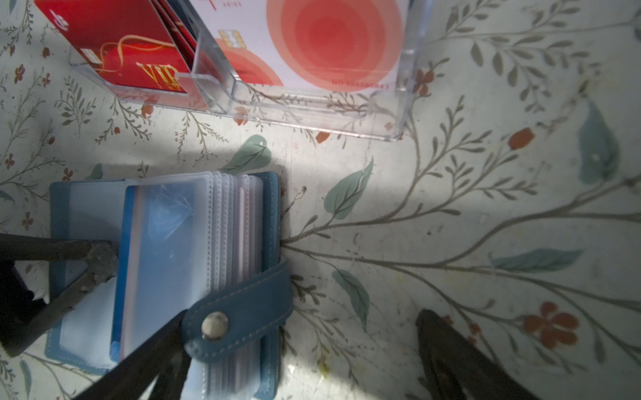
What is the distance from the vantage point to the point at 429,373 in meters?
0.087

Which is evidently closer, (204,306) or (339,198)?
(204,306)

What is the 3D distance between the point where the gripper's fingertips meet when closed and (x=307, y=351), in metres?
0.026

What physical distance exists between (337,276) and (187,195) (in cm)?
7.8

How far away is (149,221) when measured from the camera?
0.108 meters

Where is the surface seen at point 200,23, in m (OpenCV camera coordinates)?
(-0.050, -0.075, 0.105)

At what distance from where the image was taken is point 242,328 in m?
0.085

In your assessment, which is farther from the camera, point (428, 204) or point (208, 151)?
point (208, 151)

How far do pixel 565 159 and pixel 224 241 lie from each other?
0.142 meters

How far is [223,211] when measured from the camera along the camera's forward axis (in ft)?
0.326

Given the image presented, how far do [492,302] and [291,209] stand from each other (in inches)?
3.72

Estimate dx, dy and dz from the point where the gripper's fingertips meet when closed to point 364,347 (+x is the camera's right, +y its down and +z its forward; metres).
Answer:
(0.026, 0.015, 0.008)

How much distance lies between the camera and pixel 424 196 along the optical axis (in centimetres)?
10.2

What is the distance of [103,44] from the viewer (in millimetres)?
127

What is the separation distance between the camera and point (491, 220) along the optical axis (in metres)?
0.093

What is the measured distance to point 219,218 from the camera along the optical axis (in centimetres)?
9.9

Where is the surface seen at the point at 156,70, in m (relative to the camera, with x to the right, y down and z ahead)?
(-0.087, -0.067, 0.128)

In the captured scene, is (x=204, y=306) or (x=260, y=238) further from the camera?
(x=260, y=238)

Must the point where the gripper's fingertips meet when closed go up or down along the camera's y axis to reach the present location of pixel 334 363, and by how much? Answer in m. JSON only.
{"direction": "down", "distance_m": 0.024}

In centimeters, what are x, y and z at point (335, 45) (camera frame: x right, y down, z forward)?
(1.1, -5.6, 9.0)

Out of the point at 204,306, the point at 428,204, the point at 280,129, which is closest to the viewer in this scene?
the point at 204,306

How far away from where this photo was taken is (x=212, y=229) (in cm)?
9.7

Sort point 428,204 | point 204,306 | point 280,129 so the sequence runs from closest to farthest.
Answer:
1. point 204,306
2. point 428,204
3. point 280,129

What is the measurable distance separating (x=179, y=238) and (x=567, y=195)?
0.160 m

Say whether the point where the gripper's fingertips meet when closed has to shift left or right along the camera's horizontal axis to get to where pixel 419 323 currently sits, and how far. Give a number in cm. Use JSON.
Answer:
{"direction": "right", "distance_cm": 4.8}

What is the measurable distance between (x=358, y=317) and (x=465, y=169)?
0.078 meters

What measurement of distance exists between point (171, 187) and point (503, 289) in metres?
0.148
